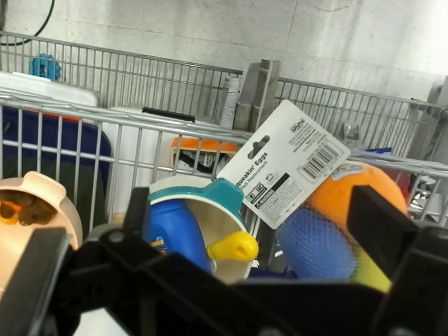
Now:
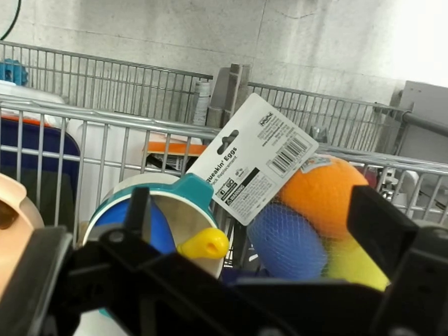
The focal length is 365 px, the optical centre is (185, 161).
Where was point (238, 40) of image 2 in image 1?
[269, 34]
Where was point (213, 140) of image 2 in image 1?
[244, 145]
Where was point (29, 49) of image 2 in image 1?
[62, 45]
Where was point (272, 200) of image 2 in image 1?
[301, 205]
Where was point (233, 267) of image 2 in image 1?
[259, 268]
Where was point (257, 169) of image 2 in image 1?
[287, 175]
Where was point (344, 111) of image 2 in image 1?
[378, 107]
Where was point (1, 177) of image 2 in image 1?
[44, 178]
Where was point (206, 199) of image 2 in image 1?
[236, 203]
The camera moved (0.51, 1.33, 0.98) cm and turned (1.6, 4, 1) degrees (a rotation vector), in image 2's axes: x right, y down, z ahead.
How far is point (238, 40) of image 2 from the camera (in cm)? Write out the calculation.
Same point in image 1: (269, 34)
Lens distortion: small
With the camera's turn undone = (269, 34) rotated by (-1.6, -4, -1) degrees = (240, 46)
Parallax in y = 46 − 40 = 6 px, too small to triangulate
Depth ≈ 100.8 cm
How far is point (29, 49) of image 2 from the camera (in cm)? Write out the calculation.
Same point in image 1: (62, 45)
Lens distortion: small
With the camera's turn undone = (62, 45) rotated by (-1.6, -4, -1) degrees = (32, 56)
Parallax in y = 56 − 49 = 7 px, too small to triangulate
Depth ≈ 95.1 cm
